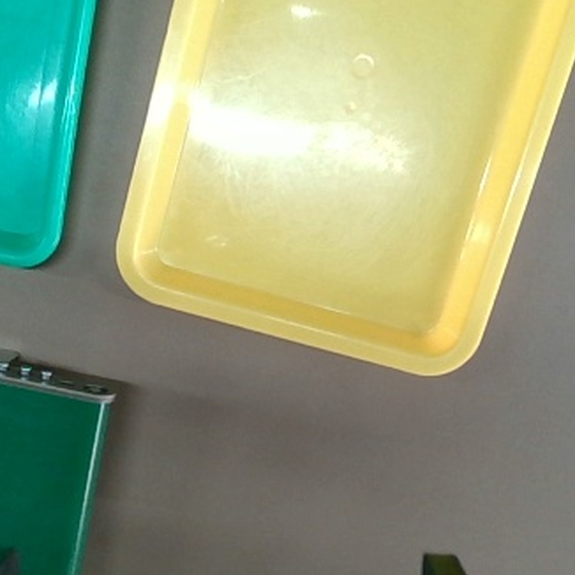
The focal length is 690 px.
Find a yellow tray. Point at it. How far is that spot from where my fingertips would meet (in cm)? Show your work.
Where the fingertips would meet: pixel (227, 568), depth ~ 16.4 cm
Yellow tray: pixel (365, 122), depth ~ 48.1 cm
Ahead = object depth - fingertip depth = 48.1 - 16.4 = 31.7 cm
Right of the fingertips ~ 7.7 cm
Down from the fingertips ~ -19.9 cm
Total distance = sqrt(ahead**2 + right**2 + down**2) = sqrt(31.7**2 + 7.7**2 + (-19.9)**2) = 38.2 cm
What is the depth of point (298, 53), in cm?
47.2
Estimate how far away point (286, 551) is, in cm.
54.2
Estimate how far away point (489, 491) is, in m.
0.535
